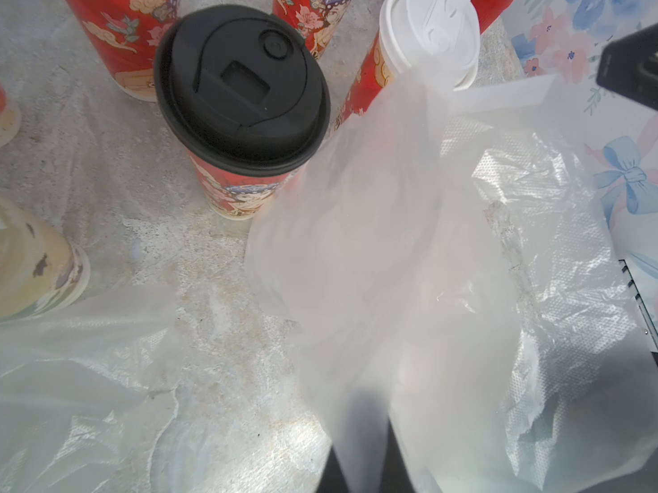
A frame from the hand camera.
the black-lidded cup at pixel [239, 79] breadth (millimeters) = 80
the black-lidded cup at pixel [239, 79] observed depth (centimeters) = 14.8
